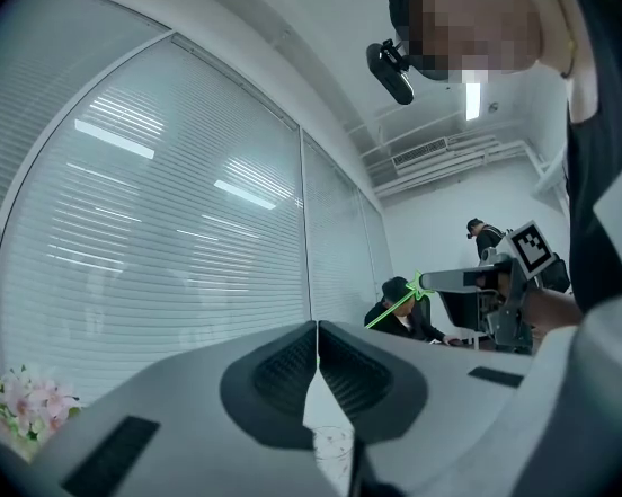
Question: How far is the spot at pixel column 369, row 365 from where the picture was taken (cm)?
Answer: About 6.9 cm.

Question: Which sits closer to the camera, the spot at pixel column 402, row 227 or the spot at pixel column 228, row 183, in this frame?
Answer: The spot at pixel column 228, row 183.

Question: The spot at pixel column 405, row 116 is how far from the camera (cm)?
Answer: About 192.3 cm.

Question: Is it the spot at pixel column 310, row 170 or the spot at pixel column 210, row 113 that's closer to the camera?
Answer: The spot at pixel column 210, row 113.

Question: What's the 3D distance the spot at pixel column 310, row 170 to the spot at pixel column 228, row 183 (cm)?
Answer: About 70.2 cm.

